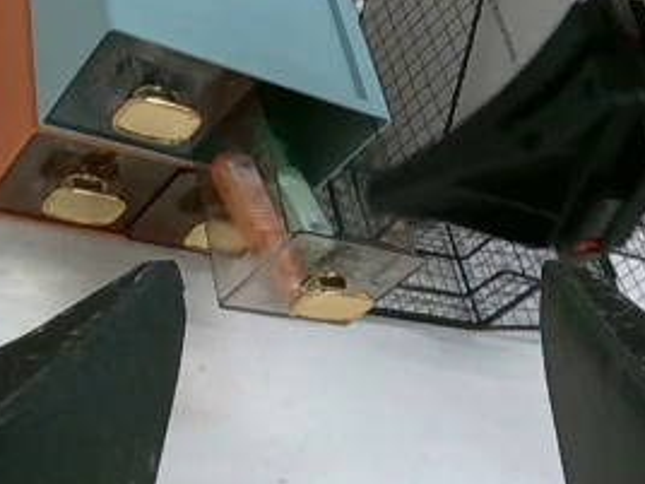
far object the spot at pixel 374,400 vs the spot at pixel 338,140 ... the spot at pixel 374,400
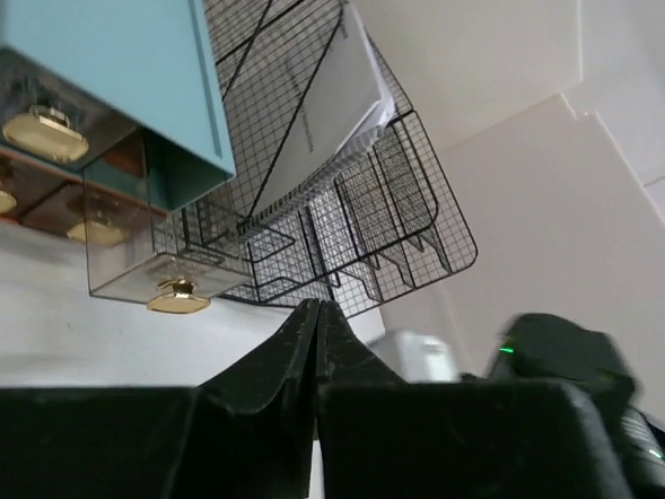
far object the spot at pixel 46,229 vs the spot at pixel 361,367 ... the spot at pixel 46,229
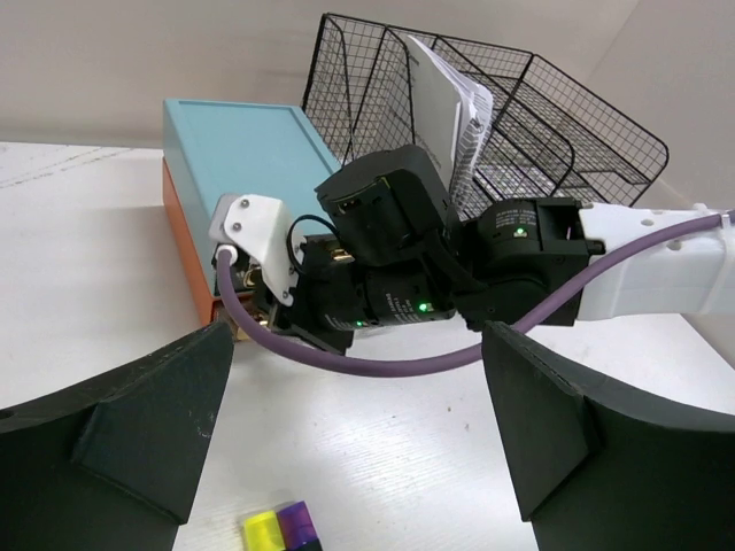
far object the spot at pixel 139,110 vs the spot at pixel 473,108 ... the spot at pixel 139,110
